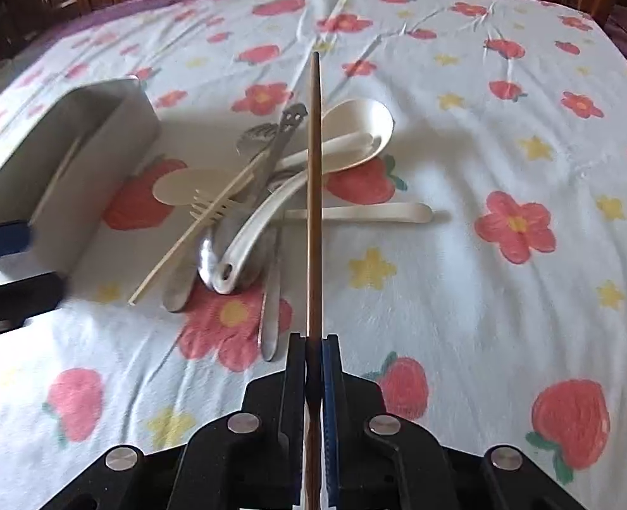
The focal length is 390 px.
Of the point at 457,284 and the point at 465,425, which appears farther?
the point at 457,284

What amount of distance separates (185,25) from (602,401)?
660 mm

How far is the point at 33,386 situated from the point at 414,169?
0.994 feet

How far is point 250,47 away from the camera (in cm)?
41.2

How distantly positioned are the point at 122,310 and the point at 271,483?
196 mm

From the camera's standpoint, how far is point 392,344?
0.634 feet

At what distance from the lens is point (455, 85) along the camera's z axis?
12.40 inches

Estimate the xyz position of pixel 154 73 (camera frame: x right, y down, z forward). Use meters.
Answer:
(-0.197, -0.225, 0.418)

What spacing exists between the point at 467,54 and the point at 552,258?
25.7 cm

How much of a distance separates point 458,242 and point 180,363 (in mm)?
175

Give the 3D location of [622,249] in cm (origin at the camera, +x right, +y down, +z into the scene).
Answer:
(20.5, -0.3, 19.9)

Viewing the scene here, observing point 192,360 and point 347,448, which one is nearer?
point 347,448

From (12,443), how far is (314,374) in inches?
9.07

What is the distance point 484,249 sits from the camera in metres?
0.216

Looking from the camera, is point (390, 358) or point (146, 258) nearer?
point (390, 358)

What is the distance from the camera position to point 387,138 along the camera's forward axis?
0.255 meters

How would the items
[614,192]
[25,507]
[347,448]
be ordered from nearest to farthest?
1. [347,448]
2. [25,507]
3. [614,192]

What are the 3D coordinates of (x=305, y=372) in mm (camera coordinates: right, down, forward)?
(-2, 32, 104)

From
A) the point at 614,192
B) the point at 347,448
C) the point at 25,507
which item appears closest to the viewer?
the point at 347,448

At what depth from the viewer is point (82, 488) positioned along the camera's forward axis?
0.055 meters

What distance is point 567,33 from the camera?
1.234 ft

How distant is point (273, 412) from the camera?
8.8 cm

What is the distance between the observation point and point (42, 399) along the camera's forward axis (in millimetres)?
196
